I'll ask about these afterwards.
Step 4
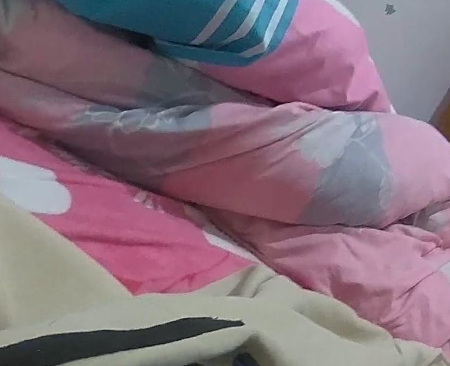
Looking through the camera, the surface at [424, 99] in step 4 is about 253 centimeters away.
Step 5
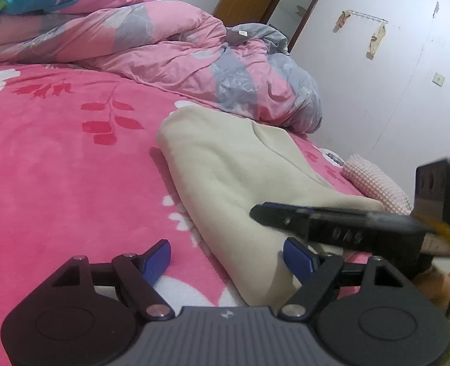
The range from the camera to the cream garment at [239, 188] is 22 centimeters.
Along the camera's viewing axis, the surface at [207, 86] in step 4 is 47 centimeters out.
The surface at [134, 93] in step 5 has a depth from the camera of 47 centimeters.
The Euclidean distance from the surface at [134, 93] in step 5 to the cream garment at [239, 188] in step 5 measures 39 centimeters.
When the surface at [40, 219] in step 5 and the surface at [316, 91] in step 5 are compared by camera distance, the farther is the surface at [316, 91] in step 5.
